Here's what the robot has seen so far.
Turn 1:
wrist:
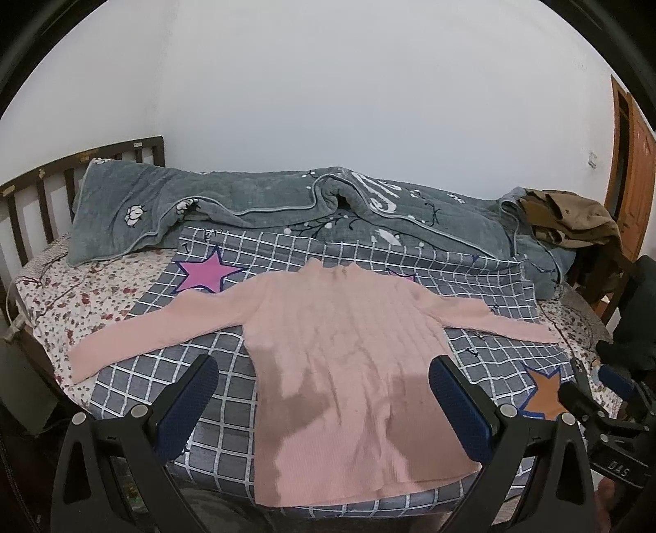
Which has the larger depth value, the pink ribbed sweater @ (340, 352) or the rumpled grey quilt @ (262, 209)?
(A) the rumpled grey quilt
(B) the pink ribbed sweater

A

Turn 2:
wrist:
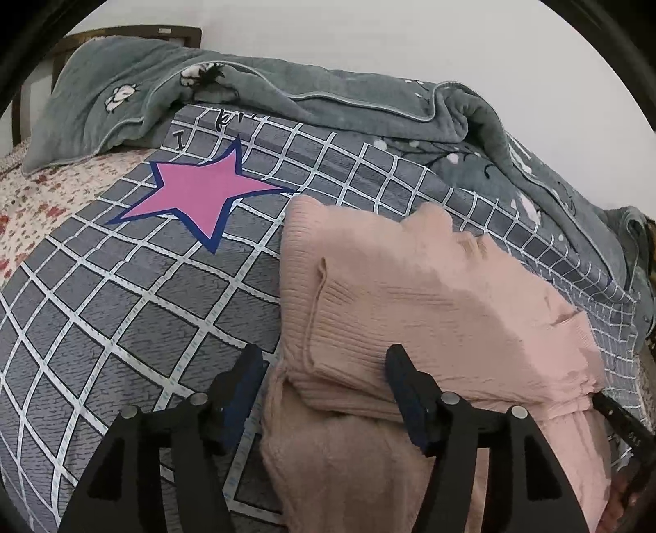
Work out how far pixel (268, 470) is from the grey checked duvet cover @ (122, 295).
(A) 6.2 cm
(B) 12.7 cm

B

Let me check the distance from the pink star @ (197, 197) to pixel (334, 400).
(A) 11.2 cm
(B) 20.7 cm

B

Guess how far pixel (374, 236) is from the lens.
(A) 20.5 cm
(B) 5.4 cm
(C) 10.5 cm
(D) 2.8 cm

A

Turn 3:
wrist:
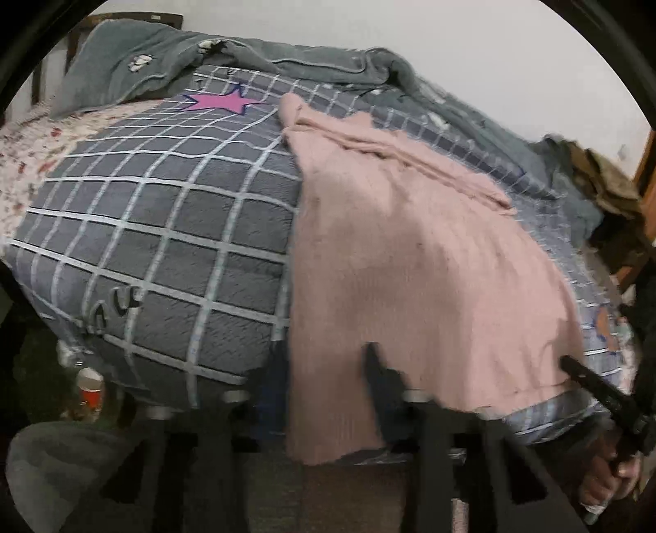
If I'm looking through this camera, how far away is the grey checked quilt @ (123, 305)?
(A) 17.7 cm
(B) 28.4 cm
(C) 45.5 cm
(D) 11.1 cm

D

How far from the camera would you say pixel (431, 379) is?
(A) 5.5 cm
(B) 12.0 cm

B

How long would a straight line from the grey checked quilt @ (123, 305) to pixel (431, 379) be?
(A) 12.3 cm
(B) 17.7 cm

B

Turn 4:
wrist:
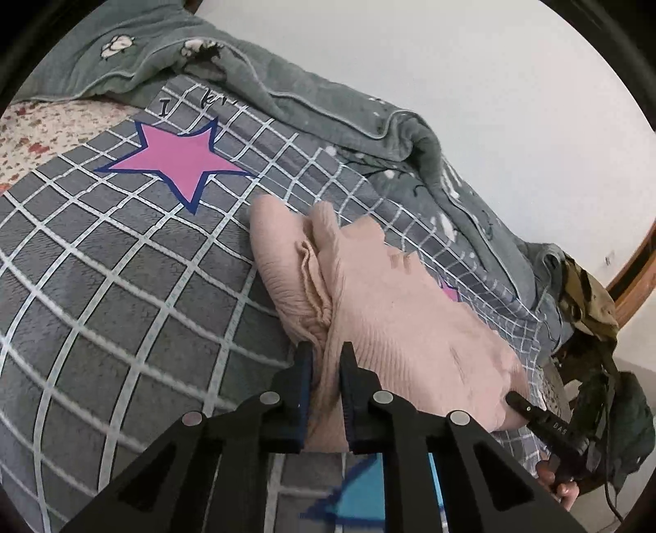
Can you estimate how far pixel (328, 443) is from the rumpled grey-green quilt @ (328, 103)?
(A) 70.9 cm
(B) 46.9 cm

B

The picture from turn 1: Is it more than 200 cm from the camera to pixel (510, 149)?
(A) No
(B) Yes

A

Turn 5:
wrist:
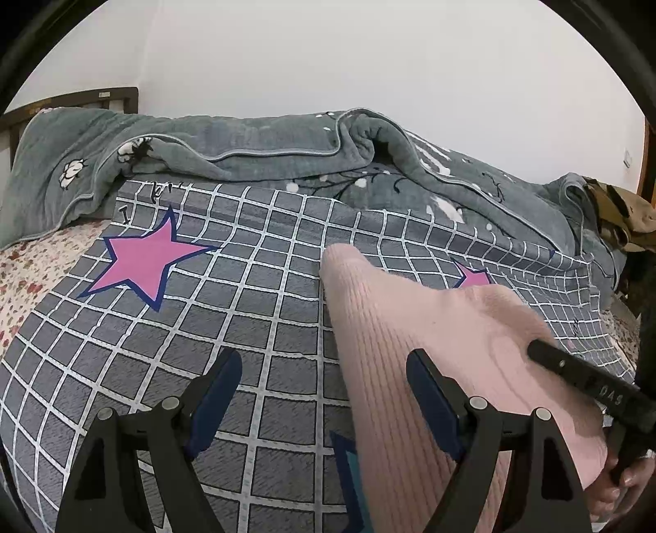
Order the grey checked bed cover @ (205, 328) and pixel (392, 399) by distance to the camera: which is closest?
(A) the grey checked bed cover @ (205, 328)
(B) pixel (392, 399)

B

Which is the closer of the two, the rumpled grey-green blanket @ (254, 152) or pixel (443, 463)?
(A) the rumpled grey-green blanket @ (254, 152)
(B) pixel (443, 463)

B

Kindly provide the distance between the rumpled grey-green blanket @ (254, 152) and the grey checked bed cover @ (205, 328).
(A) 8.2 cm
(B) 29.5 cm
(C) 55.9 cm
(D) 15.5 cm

B

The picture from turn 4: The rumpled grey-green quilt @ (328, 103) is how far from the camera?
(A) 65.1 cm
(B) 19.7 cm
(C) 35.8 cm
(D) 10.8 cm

C

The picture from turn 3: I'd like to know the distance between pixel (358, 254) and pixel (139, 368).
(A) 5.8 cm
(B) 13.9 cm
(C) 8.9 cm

B

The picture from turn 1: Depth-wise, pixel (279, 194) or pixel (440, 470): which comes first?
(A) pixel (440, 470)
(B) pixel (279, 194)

A

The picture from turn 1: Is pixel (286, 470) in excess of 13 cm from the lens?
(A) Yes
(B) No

A

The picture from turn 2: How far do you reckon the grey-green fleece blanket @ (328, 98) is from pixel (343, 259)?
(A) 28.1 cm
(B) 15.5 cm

A

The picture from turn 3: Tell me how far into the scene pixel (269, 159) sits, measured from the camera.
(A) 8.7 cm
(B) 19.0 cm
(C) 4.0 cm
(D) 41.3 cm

B

